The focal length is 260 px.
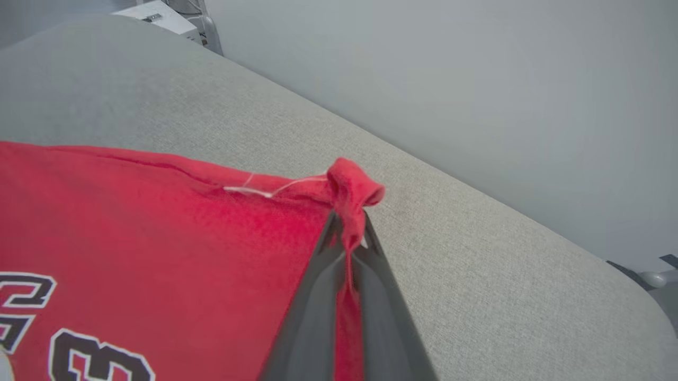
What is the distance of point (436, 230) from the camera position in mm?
297

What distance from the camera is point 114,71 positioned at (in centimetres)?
36.6

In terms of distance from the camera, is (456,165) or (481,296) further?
(456,165)

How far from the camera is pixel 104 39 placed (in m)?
0.414

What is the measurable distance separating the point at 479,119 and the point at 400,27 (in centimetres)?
20.8

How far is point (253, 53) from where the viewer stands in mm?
688

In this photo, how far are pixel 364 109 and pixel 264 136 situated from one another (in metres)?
0.322

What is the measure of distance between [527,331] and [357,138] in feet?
0.962

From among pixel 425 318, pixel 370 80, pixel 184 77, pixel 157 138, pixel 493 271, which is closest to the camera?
pixel 425 318

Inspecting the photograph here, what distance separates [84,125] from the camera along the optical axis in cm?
30.8

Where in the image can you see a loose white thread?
(269,194)

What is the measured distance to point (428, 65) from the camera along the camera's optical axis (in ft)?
1.448

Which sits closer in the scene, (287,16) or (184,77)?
(184,77)

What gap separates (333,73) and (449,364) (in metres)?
0.553

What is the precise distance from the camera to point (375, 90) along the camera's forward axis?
542mm

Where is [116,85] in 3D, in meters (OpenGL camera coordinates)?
(-0.308, 0.144, -0.349)

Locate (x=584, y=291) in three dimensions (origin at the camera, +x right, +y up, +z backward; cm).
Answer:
(28.2, -11.8, -28.7)

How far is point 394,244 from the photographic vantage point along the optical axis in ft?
0.913
